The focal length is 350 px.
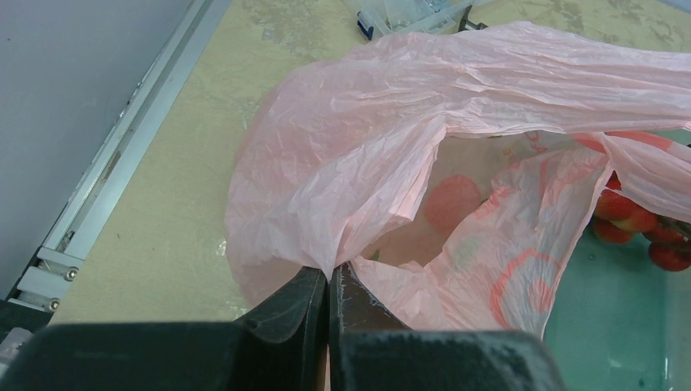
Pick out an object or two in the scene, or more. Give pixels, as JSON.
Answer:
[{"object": "pink plastic bag", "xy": [367, 147]}]

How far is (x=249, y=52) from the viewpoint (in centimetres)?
39.5

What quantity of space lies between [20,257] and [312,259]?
0.353 metres

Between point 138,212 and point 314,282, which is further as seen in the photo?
point 138,212

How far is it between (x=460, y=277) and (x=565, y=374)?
0.685 ft

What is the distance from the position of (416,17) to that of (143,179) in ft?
1.154

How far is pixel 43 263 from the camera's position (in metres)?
0.323

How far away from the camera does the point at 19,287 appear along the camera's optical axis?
0.315 m

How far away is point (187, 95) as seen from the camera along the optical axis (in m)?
0.369

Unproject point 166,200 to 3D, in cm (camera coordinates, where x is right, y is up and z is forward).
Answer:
(-17.8, -0.2, 33.6)

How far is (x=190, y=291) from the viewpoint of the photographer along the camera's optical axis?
0.317 metres

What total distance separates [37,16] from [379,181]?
313 mm

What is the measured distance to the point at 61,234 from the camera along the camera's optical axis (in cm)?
33.3

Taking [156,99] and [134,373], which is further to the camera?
[156,99]

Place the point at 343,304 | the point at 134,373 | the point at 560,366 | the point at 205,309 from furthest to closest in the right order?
the point at 560,366 > the point at 205,309 > the point at 343,304 > the point at 134,373

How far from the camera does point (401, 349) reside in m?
0.033

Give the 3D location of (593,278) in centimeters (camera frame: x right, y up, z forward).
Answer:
(27.1, -8.9, 38.7)

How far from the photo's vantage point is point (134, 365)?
3.1 cm
